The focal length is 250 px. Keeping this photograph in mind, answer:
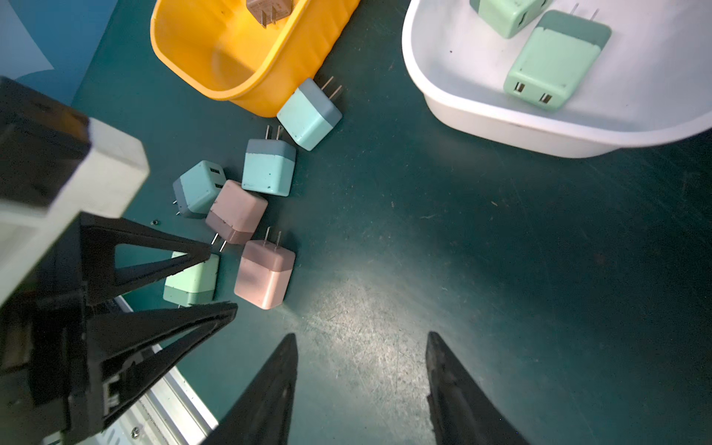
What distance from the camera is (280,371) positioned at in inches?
3.22

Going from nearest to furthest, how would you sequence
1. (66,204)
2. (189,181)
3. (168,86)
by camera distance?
(66,204)
(189,181)
(168,86)

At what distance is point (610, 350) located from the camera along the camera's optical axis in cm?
15.8

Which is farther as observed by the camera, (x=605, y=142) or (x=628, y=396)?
(x=628, y=396)

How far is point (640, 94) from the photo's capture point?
16.4 cm

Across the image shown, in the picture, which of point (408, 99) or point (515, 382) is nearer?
point (515, 382)

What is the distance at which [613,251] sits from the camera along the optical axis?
163mm

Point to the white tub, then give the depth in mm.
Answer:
(501, 131), 163 mm

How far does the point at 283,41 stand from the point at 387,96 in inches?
3.72

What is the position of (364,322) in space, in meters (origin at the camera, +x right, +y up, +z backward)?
(0.008, -0.085, -0.207)

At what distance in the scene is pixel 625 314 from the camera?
0.517 feet

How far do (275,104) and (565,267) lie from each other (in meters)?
0.256

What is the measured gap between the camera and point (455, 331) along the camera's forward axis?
18.6cm

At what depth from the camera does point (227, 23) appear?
0.286 meters

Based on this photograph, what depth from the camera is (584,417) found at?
0.516ft

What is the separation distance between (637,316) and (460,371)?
165 millimetres

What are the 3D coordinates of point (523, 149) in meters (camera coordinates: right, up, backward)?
(0.126, 0.044, -0.187)

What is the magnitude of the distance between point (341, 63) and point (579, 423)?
0.316m
